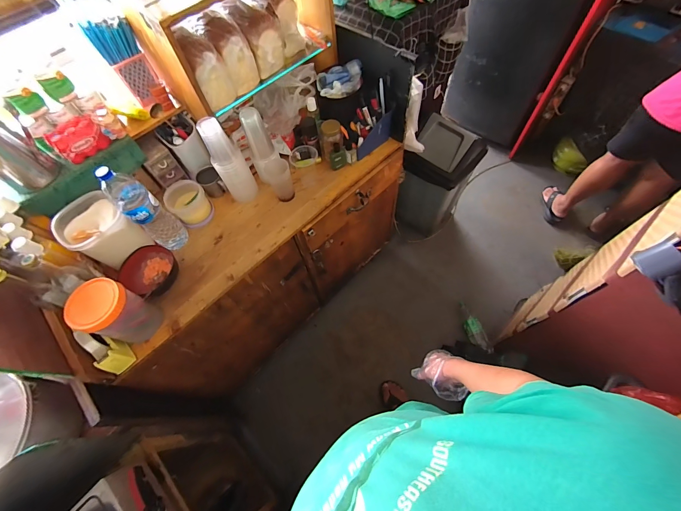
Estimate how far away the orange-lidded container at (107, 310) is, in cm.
77.7
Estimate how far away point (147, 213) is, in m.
0.810
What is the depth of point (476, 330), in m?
1.499
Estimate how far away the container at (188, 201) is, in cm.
98.1
